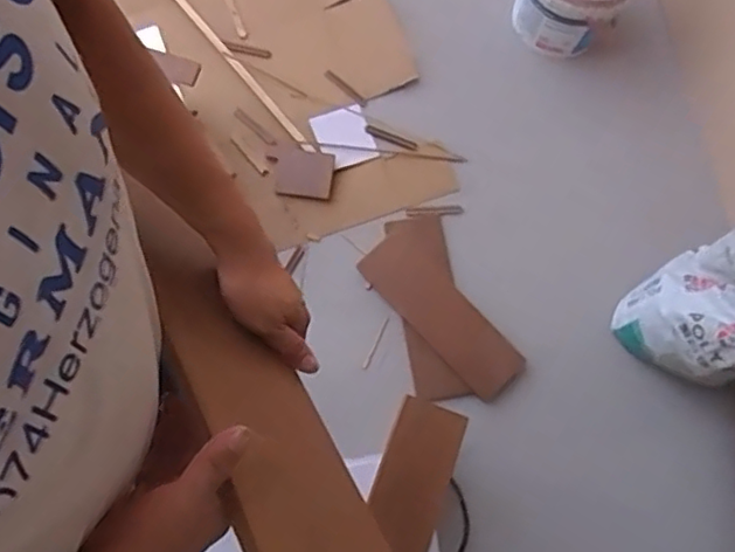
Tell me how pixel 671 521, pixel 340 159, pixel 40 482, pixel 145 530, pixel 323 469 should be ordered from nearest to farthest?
pixel 40 482 < pixel 145 530 < pixel 323 469 < pixel 671 521 < pixel 340 159

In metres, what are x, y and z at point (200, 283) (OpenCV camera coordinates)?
(-0.149, 0.007, 0.612)

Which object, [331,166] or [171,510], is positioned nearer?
[171,510]

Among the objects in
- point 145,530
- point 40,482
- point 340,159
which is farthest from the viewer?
point 340,159

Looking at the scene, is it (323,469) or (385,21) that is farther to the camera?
(385,21)

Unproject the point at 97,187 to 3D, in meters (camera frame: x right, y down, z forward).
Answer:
(-0.131, -0.043, 0.329)

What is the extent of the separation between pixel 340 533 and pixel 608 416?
1156mm

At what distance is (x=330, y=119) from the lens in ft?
5.403

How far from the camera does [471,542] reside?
1.478 m

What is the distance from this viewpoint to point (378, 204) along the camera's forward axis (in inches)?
63.13

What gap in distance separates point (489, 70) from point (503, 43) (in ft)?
0.262

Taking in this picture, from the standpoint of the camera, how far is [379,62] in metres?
1.694

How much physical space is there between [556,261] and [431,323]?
328 mm

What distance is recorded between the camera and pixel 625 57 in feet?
5.418

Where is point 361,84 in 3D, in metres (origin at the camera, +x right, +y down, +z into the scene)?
(-0.015, -0.460, 1.676)

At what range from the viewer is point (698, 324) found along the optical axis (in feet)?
4.300

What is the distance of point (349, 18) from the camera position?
1.724 metres

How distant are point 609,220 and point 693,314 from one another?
339mm

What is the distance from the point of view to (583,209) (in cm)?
161.3

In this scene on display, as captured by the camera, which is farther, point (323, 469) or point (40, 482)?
point (323, 469)

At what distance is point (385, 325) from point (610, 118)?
71.9 cm

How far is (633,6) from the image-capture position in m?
1.645

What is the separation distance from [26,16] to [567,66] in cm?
159.1
